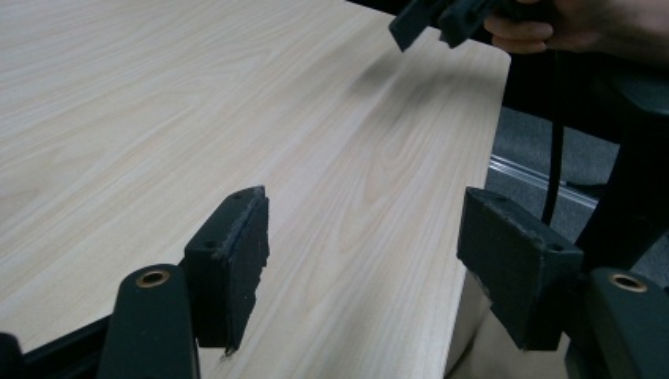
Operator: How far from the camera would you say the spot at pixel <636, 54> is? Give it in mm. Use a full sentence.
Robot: The spot at pixel <636, 54> lies at roughly 300 millimeters from the camera.
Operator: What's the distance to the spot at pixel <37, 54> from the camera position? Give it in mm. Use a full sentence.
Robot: In camera coordinates, the spot at pixel <37, 54> has a depth of 290 millimeters.
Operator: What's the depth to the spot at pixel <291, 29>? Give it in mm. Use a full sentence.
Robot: Measured from the camera, the spot at pixel <291, 29> is 397 millimeters away.
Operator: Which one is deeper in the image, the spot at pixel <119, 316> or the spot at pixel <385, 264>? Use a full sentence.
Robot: Of the two, the spot at pixel <385, 264> and the spot at pixel <119, 316>, the farther is the spot at pixel <385, 264>.
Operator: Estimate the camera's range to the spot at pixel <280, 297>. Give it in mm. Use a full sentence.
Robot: The spot at pixel <280, 297> has a depth from the camera of 170 millimeters.
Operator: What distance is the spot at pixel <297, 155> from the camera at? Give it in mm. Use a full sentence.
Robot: The camera's distance to the spot at pixel <297, 155> comes out to 245 millimeters.
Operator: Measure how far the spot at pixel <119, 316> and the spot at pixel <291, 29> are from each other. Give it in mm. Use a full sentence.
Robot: Measured in 3D, the distance from the spot at pixel <119, 316> to the spot at pixel <291, 29> is 398 millimeters.
